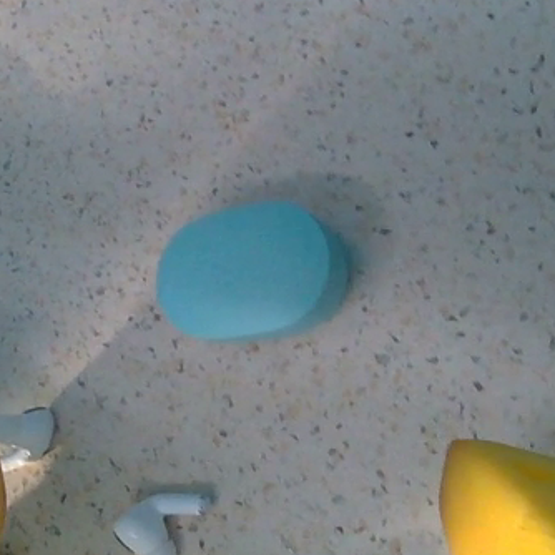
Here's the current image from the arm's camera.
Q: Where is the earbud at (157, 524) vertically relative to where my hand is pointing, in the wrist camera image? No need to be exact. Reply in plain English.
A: It's 10 cm down.
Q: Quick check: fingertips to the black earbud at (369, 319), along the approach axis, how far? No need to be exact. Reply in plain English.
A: The camera can't see the black earbud from here.
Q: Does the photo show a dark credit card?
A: no
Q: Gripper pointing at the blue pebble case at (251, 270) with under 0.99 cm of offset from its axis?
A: no
